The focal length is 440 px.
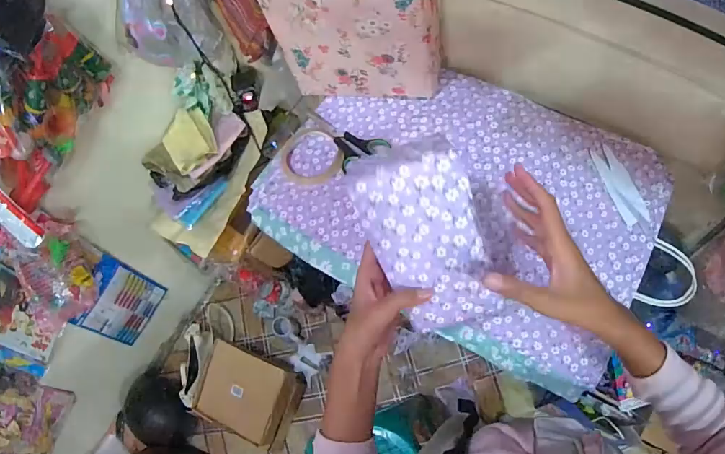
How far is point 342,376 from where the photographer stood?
1.334 feet

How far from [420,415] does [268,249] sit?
0.690 m

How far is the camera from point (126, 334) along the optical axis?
1.344 metres

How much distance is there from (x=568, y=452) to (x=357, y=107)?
0.533 metres

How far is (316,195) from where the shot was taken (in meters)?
0.587

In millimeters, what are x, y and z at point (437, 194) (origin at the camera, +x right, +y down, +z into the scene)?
(58, -25, 341)

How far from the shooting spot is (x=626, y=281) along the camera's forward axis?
46.0 cm

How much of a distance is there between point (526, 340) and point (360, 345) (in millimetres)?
194

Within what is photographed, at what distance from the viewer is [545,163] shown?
53.5cm

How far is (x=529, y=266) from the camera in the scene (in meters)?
0.484

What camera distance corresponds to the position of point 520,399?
122.6cm

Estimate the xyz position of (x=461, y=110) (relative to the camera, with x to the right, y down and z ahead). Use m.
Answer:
(0.135, -0.160, 0.588)

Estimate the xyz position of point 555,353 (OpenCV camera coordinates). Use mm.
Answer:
(210, 147, 449)

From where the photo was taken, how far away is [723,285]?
52.6 cm

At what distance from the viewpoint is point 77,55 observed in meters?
0.703
